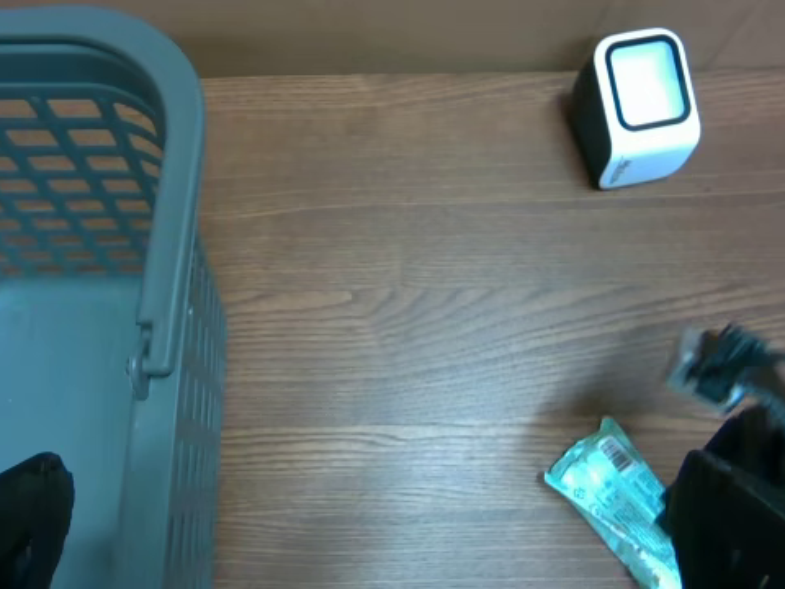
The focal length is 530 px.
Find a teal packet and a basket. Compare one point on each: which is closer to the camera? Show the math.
Teal packet: pixel (601, 475), depth ≈ 41.7 cm
Basket: pixel (26, 313), depth ≈ 48.0 cm
Compare the depths: 41.7 < 48.0
Closer to the camera: teal packet
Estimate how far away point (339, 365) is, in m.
0.473
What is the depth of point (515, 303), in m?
0.493
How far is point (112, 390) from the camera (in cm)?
45.8
